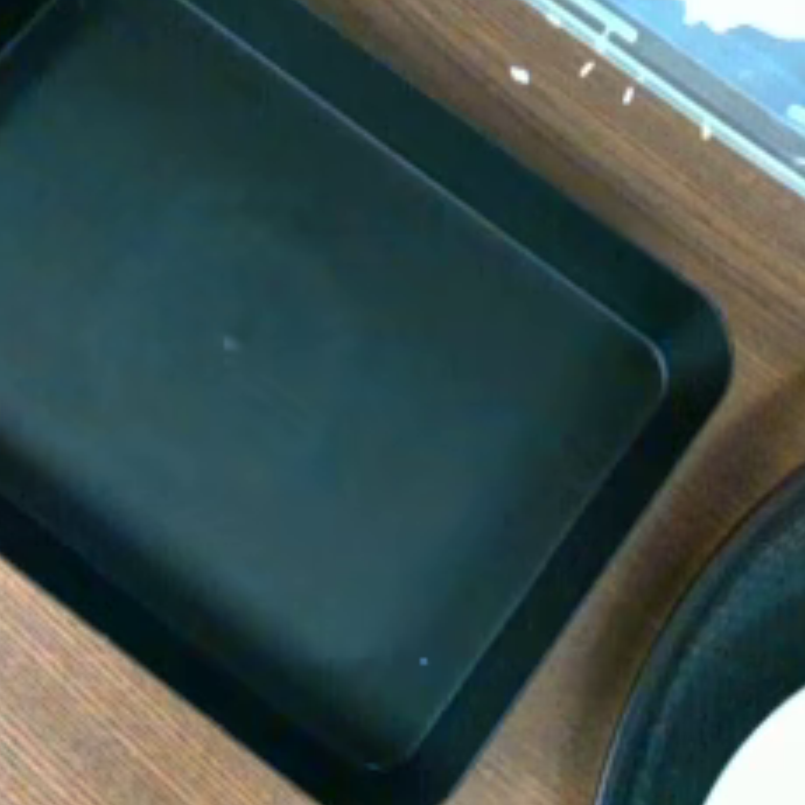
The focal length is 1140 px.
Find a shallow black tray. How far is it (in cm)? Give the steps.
Location: (295, 386)
Opposite edges: (28, 576), (400, 81)
Apparent size = sqrt((400 - 28)^2 + (576 - 81)^2) = 619 px
True size ≈ 19.8 cm
Distance from the camera = focal length * true size / apparent size = 1140 * 19.8 / 619 = 36.5 cm
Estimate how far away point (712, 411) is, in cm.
35.9
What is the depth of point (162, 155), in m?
0.386
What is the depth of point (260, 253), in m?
0.382
